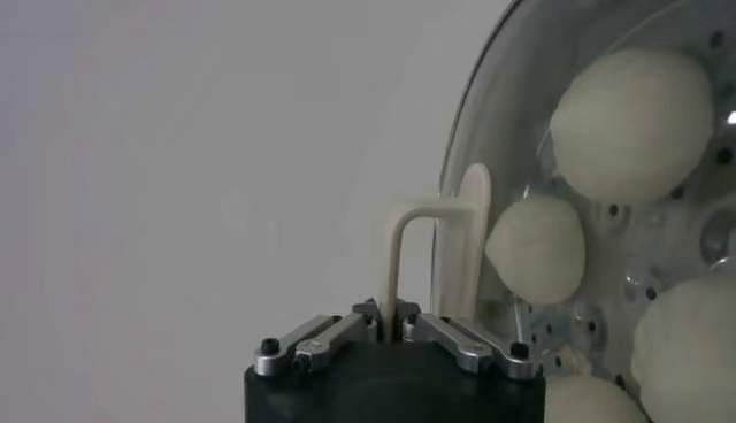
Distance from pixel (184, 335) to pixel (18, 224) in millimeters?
Approx. 245 mm
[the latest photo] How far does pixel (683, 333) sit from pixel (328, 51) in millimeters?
Approx. 444 mm
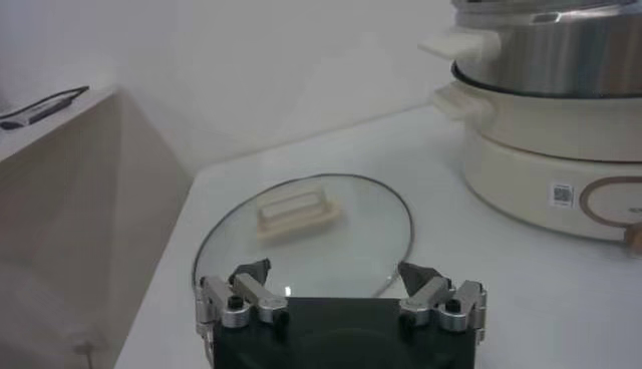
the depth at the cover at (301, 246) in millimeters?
Approx. 415 mm
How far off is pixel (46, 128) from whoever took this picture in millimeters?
Approx. 415 mm
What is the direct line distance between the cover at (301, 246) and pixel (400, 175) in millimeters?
Approx. 186 mm
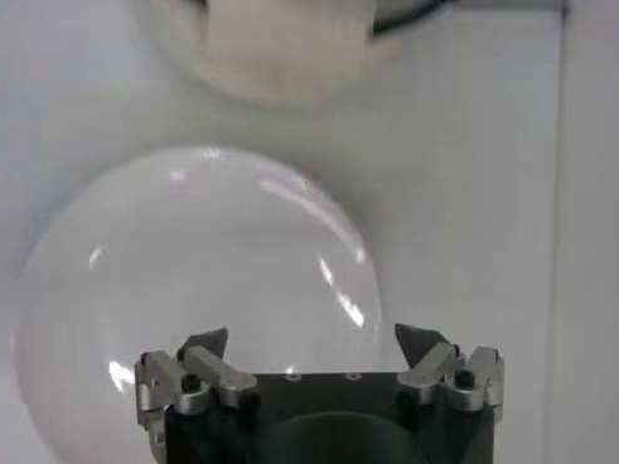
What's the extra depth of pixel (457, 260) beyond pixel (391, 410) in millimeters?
Approx. 294 mm
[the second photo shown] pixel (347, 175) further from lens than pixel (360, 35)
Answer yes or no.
No
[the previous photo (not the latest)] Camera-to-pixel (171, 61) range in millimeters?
Approx. 598 mm
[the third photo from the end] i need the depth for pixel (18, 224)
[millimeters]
Approx. 471 mm
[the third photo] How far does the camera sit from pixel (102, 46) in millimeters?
Approx. 367 mm
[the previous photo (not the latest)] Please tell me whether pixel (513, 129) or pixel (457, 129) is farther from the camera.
Pixel (457, 129)
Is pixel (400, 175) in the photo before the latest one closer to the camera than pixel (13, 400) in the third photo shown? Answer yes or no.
No
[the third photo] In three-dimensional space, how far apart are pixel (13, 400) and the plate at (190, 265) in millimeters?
Approx. 186 mm
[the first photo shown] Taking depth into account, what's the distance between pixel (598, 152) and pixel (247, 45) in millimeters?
Approx. 418 mm
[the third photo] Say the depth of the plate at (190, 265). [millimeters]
Approx. 371 mm
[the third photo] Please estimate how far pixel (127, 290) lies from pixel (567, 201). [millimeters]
Approx. 469 mm
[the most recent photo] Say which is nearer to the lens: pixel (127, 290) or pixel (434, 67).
Pixel (127, 290)
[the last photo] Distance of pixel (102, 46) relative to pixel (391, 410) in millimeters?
Approx. 384 mm
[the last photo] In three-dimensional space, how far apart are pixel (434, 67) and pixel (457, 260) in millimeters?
Approx. 204 mm
